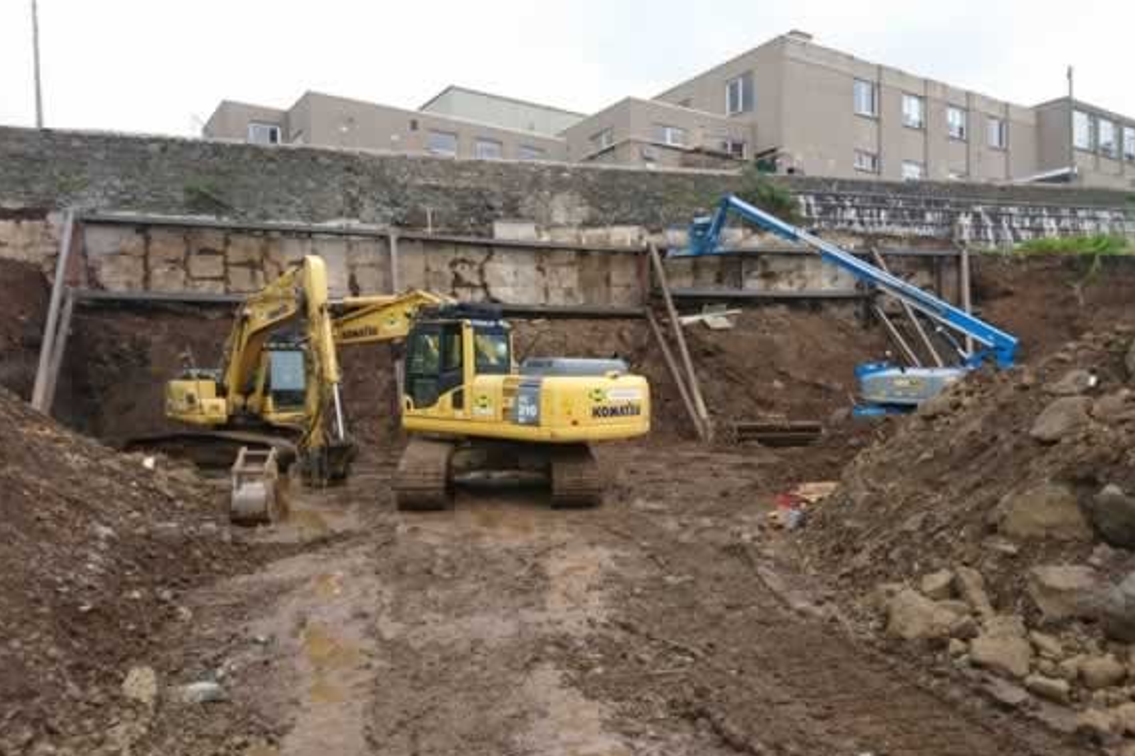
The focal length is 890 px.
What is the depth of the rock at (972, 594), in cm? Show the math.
Opposite edges: (964, 565), (983, 616)
Physical size ≈ 30.5 cm
Size in the image = sqrt((983 - 964)^2 + (616 - 565)^2) = 54 px
Distance = focal length * physical size / size in the image = 890 * 30.5 / 54 = 502.7 cm
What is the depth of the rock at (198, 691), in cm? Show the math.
Opposite edges: (175, 694), (226, 689)
Physical size ≈ 24.9 cm
Size in the image = sqrt((226 - 175)^2 + (694 - 689)^2) = 51 px
Distance = focal length * physical size / size in the image = 890 * 24.9 / 51 = 434.5 cm
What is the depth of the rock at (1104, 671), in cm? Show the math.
Opposite edges: (1077, 671), (1126, 671)
Physical size ≈ 21.7 cm
Size in the image = 1126 - 1077 = 49 px
Distance = focal length * physical size / size in the image = 890 * 21.7 / 49 = 394.1 cm
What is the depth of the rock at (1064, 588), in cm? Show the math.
Opposite edges: (1027, 591), (1101, 591)
Physical size ≈ 37.6 cm
Size in the image = 1101 - 1027 = 74 px
Distance = focal length * physical size / size in the image = 890 * 37.6 / 74 = 452.2 cm
